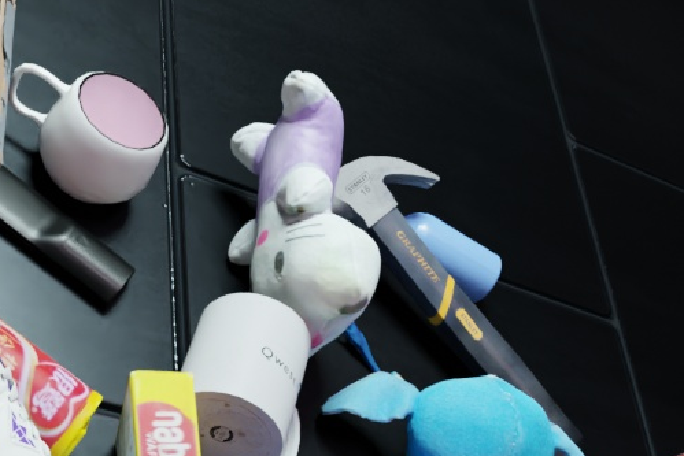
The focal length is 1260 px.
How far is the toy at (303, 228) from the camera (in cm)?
95.5
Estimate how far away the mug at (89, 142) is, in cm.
92.4
